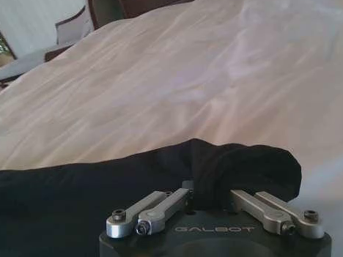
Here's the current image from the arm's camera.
Which one is less deep in the scene, the spot at pixel (225,103) or the spot at pixel (64,109)?
The spot at pixel (225,103)
Which one is less deep in the scene, the spot at pixel (150,225) or the spot at pixel (4,81)?
The spot at pixel (150,225)
Which one is less deep in the scene, the spot at pixel (338,123) or the spot at pixel (235,62)?
The spot at pixel (338,123)
